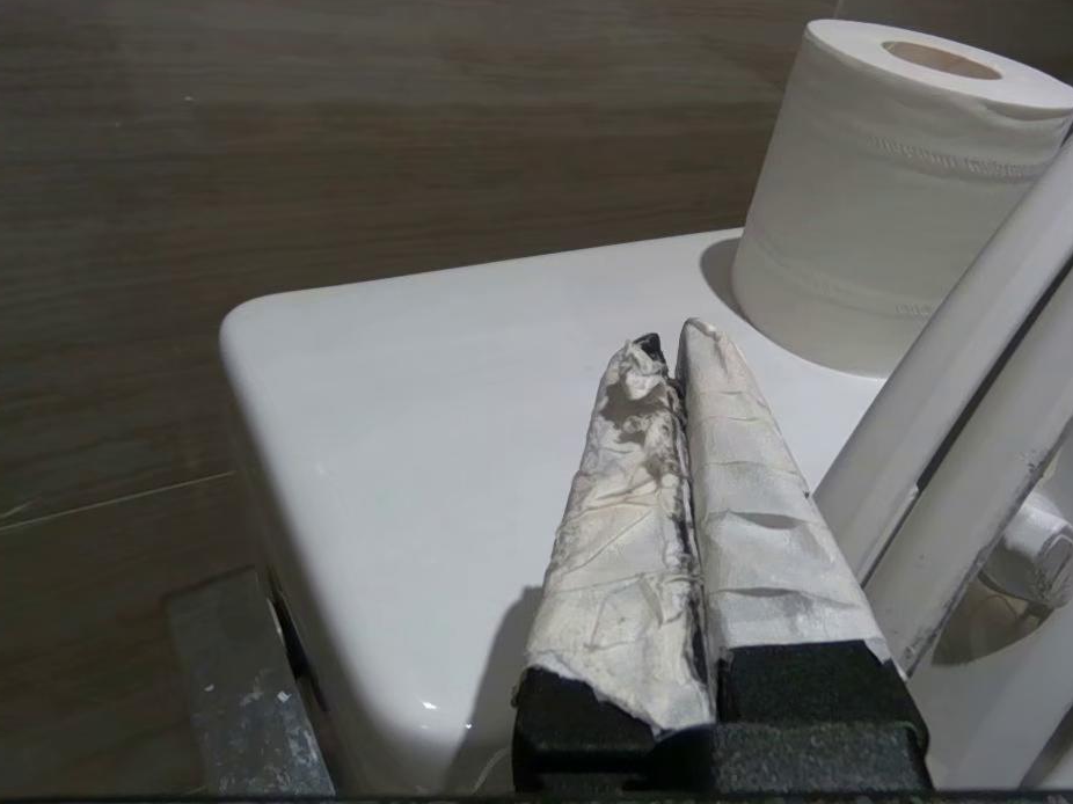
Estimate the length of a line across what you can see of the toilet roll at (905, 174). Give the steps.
Actual size ≈ 13.0 cm
Opposite edges: (838, 367), (952, 42)
Size in the image = √((952 - 838)² + (367 - 42)²) = 344 px
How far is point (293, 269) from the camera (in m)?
0.359
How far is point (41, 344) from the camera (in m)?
0.316
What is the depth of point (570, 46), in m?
0.377
